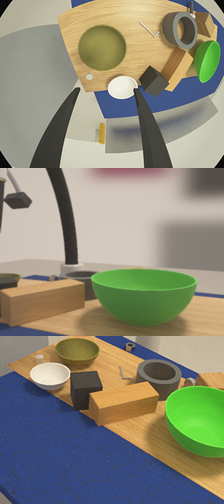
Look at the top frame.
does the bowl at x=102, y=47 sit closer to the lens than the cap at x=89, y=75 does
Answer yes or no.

yes

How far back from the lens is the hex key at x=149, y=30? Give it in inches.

6.3 inches

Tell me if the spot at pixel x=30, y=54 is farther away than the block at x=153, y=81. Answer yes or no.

yes

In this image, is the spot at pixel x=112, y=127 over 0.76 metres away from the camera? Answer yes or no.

no

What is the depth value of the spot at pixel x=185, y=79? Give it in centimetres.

25.4 centimetres

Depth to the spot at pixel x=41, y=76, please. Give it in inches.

13.1 inches

